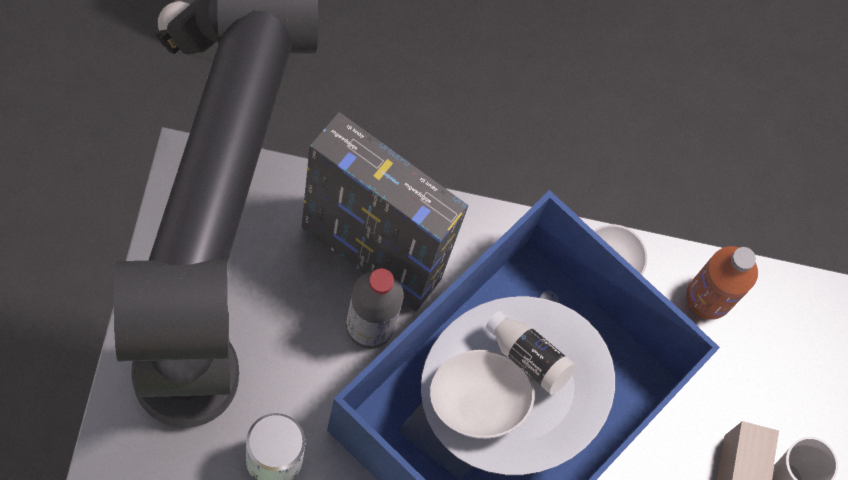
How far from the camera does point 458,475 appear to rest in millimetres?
2037

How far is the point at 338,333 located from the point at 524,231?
28.9 centimetres

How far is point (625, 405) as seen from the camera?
2144 millimetres

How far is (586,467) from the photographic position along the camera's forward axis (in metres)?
2.11

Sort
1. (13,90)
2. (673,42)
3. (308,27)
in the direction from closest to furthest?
(308,27) < (13,90) < (673,42)

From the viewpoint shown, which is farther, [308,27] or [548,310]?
[548,310]

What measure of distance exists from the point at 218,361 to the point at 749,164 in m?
1.65

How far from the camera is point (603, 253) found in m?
2.05

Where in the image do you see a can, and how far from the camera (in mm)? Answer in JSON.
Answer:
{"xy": [275, 448], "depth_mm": 1963}

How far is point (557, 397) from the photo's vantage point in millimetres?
2019

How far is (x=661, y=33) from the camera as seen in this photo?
3.36 metres

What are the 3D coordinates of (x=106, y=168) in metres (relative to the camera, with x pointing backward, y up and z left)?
(-3.115, 0.142, 0.629)

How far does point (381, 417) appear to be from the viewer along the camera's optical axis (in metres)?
2.10

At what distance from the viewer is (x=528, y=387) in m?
2.01

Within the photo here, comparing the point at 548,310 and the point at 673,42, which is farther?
the point at 673,42

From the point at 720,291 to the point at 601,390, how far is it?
0.767 ft

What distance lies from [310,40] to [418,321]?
38.4 cm

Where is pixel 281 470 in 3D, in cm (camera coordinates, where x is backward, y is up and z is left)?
(-195.9, -28.7, 17.8)
